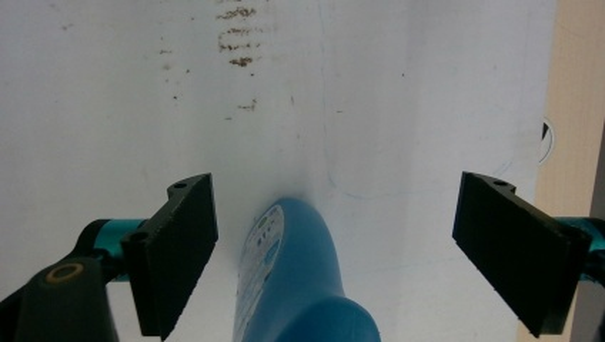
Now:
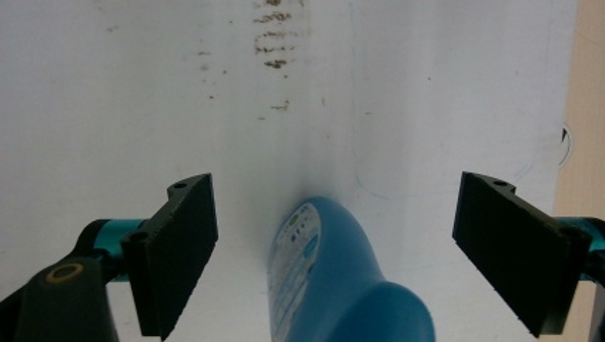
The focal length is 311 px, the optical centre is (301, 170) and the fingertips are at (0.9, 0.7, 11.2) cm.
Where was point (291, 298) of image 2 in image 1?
[249, 306]
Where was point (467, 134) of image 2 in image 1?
[443, 131]
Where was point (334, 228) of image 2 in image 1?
[296, 233]
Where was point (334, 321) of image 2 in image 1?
[275, 337]
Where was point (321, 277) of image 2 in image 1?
[274, 287]
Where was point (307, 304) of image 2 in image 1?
[258, 315]
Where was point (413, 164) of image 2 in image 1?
[387, 163]
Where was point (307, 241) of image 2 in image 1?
[269, 246]
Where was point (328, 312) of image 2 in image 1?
[273, 327]
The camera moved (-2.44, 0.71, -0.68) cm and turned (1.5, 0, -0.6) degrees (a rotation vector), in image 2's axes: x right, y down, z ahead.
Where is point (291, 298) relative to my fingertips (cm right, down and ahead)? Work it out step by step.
Match in image 1: (249, 306)
Lens distortion: small
With the camera's turn undone = (249, 306) rotated by (-1.5, 0, 0.6) degrees = (247, 315)
Disparity in x = 247 - 291 = -44 px
Pixels from centre = 247 - 301 = -54 px
Depth = (focal length * move right - pixels from centre * move ahead) / disparity = (311 * (-2.44) - (-54) * (-0.68)) / (-44) = (-758.84 - 36.72) / (-44) = -795.56 / (-44) = 18.1 cm
Right of the camera = (x - centre x) * depth / focal length = (291 - 301) * 18.1 / 311 = -0.6 cm
Down from the camera = (y - centre y) * depth / focal length = (298 - 170) * 18.1 / 311 = 7.4 cm
Offset = (right, down, depth) - fingertips = (-0.6, 7.4, 18.1) - (0.9, 0.7, 11.2) = (-1.5, 6.7, 6.9) cm
Between the fingers? no
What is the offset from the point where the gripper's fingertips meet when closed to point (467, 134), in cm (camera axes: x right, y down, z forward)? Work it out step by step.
Match in image 1: (443, 131)
Lens distortion: small
With the camera's turn undone = (443, 131) rotated by (-1.5, 0, 0.6) degrees = (443, 141)
Disparity in x = 443 - 467 = -24 px
Pixels from centre = 443 - 301 = 142 px
Depth = (focal length * move right - pixels from centre * move ahead) / disparity = (311 * (-2.44) - 142 * (-0.68)) / (-24) = (-758.84 - (-96.56)) / (-24) = -662.28 / (-24) = 27.6 cm
Right of the camera = (x - centre x) * depth / focal length = (467 - 301) * 27.6 / 311 = 14.7 cm
Down from the camera = (y - centre y) * depth / focal length = (134 - 170) * 27.6 / 311 = -3.2 cm
Offset = (right, down, depth) - fingertips = (14.7, -3.2, 27.6) - (0.9, 0.7, 11.2) = (13.8, -3.9, 16.4) cm
Between the fingers? no
